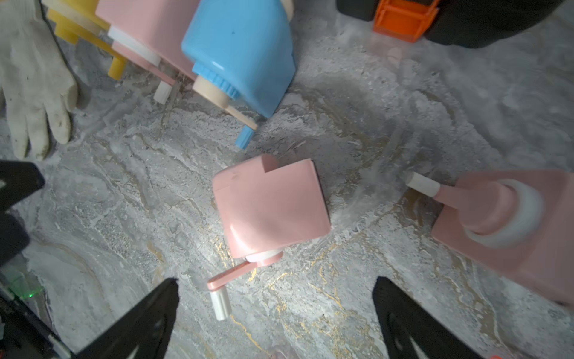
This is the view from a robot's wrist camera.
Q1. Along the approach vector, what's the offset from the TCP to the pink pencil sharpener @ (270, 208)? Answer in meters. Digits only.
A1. 0.05

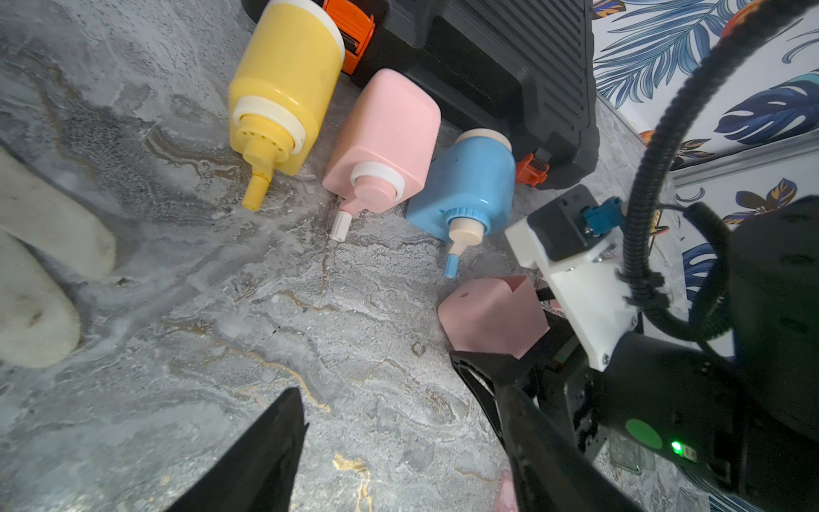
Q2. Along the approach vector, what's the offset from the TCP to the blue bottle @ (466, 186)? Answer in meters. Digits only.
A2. 0.14

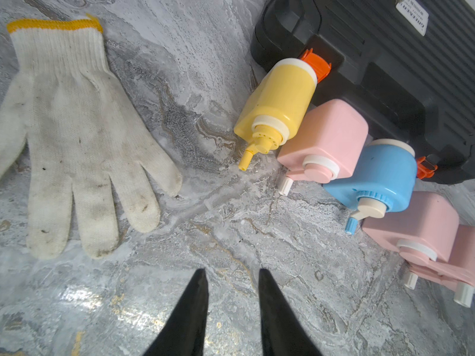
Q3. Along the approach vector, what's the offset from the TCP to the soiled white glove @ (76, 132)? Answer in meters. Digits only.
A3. 0.11

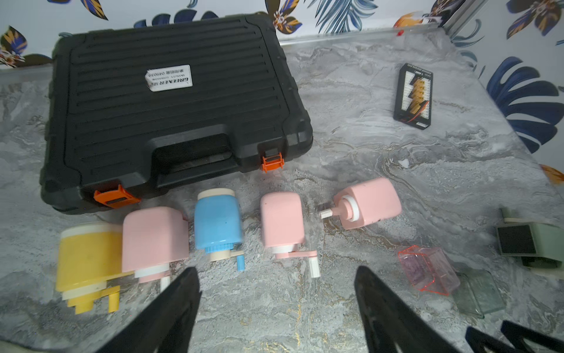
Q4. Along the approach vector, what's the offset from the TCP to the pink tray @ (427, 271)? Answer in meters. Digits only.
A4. 0.15

